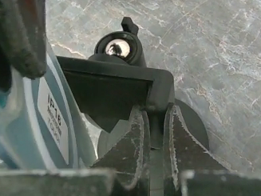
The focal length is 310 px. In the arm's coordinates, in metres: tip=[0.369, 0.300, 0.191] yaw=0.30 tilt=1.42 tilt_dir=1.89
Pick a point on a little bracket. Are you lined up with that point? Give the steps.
Little bracket: at (110, 90)
Spot straight below the gripper: (184, 189)
Gap right in the image ≈ -0.027 m
Gap up in the image ≈ 0.018 m
Image right, in the arm's axes = (cos(yaw), sin(yaw)) = (cos(0.30), sin(0.30)) = (0.955, 0.296)
Image up, in the arm's axes = (-sin(yaw), cos(yaw)) = (-0.296, 0.955)
Move = gap right × image right + gap up × image up = -0.027 × (0.955, 0.296) + 0.018 × (-0.296, 0.955) = (-0.031, 0.009) m
Target = tip + move = (0.369, 0.300) + (-0.031, 0.009) = (0.338, 0.309) m
Length of the move = √((-0.031)² + 0.009²) = 0.032 m
Lined up (within 0.02 m)? 0.032 ≥ 0.02, so no
